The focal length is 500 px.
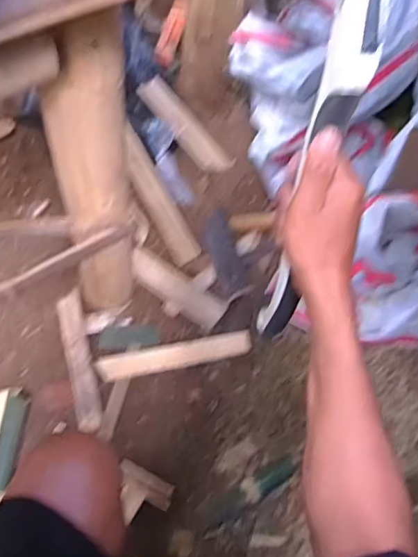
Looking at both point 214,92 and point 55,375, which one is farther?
point 214,92

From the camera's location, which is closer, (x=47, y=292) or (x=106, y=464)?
(x=106, y=464)

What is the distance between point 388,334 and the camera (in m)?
0.90

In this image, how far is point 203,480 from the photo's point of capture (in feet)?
2.70

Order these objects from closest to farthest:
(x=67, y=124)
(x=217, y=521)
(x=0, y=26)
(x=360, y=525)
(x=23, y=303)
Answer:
(x=0, y=26)
(x=360, y=525)
(x=67, y=124)
(x=217, y=521)
(x=23, y=303)

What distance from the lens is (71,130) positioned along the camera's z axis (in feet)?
1.64

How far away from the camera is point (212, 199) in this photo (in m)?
1.01

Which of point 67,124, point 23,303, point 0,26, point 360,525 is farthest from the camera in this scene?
point 23,303

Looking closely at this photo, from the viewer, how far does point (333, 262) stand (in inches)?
15.52

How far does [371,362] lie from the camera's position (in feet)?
2.99

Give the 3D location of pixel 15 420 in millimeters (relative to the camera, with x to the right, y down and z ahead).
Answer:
(-324, 238, 816)

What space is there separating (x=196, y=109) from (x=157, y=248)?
32.5 cm

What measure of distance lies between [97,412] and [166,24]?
2.841 feet

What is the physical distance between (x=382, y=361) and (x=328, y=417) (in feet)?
1.83

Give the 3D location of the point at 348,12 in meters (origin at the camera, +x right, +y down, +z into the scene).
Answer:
(0.087, -0.166, 0.329)

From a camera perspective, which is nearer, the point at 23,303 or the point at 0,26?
the point at 0,26

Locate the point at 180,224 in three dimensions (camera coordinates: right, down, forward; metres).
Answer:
(-0.058, -0.105, 0.994)

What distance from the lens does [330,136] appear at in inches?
14.54

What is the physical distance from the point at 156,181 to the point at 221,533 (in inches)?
25.49

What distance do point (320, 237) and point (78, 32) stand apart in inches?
9.89

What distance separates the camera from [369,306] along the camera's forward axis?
95.6 centimetres

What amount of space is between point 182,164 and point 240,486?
68.3cm

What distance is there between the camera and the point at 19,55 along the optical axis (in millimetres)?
370
